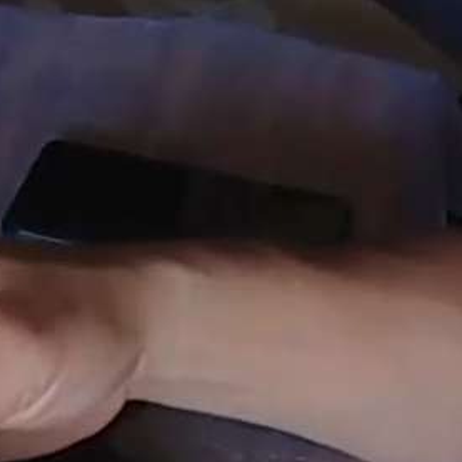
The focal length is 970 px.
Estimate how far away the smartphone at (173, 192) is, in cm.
48.7
